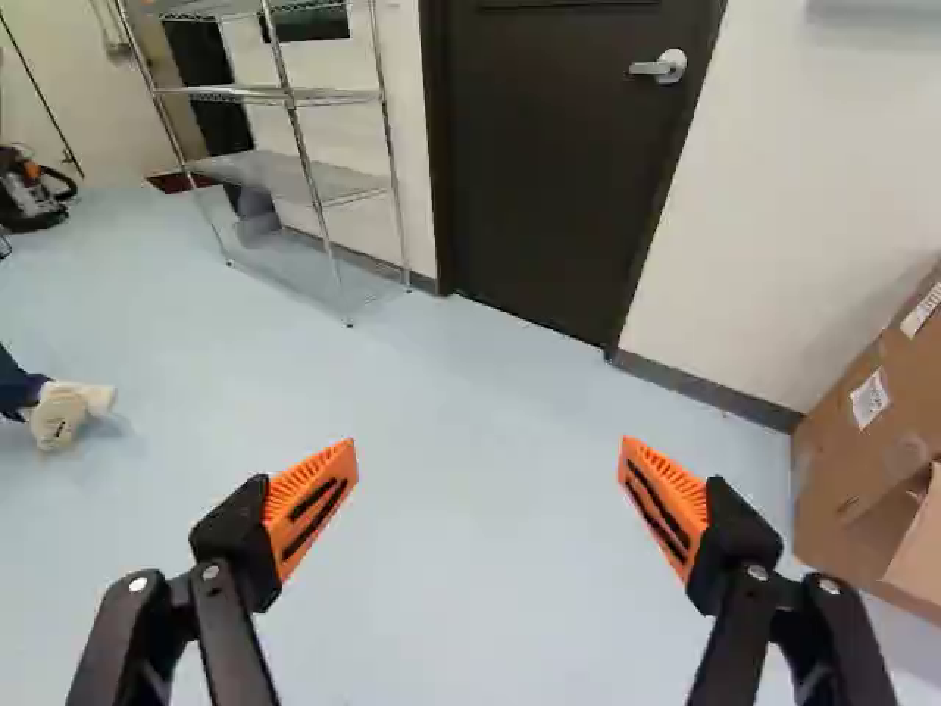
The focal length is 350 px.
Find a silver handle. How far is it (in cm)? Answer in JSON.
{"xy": [668, 69], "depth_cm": 90.4}
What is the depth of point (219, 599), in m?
0.096
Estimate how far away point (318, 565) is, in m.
0.834
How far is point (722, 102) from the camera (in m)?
0.871
